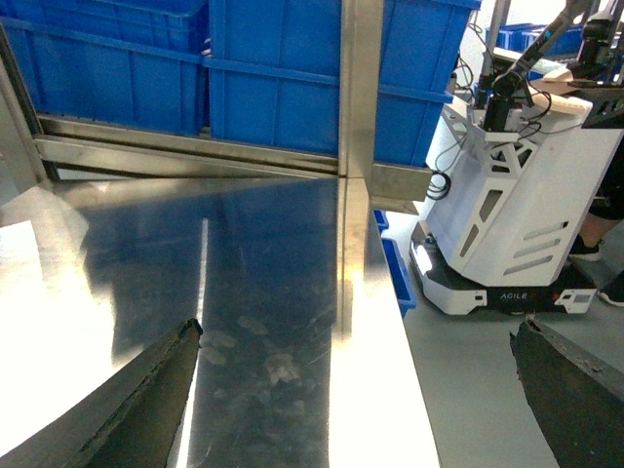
* **the surface at (409, 418) camera distance:** 12.1 inches
* **d(the surface at (409, 418), the surface at (322, 339)):** 4.4 inches
* **the surface at (59, 164) z-depth:** 29.5 inches
* **the surface at (322, 339)/the surface at (561, 450) farther from lens:** the surface at (322, 339)
